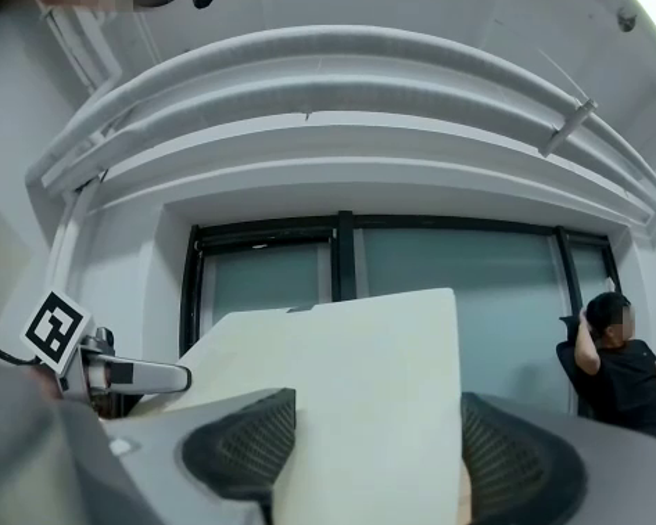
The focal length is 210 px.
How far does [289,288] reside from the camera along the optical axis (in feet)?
3.828

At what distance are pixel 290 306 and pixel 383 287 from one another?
20.52 inches

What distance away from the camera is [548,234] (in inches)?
43.81

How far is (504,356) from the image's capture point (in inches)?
35.48

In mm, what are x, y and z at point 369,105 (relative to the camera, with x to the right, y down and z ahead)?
(141, -652, 767)

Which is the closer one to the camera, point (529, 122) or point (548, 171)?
point (529, 122)

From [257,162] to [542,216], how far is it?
1.854 metres

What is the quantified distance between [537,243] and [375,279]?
1358 millimetres

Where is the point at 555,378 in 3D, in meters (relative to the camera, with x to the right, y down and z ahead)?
(1.546, 0.781, 0.772)

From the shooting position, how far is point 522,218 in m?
1.080

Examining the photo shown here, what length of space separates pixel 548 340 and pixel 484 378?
0.627 m

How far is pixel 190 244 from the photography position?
1211mm

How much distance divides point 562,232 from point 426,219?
1.234 meters

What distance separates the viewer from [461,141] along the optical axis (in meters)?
0.891

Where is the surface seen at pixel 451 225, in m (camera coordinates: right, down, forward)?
(0.763, -0.257, 1.173)

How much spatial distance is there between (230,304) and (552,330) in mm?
2143

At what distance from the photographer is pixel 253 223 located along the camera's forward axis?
49.29 inches

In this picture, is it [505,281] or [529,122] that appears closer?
[529,122]

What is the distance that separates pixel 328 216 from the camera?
122.2 centimetres

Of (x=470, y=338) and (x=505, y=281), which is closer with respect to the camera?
(x=470, y=338)

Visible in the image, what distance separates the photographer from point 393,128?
0.898m
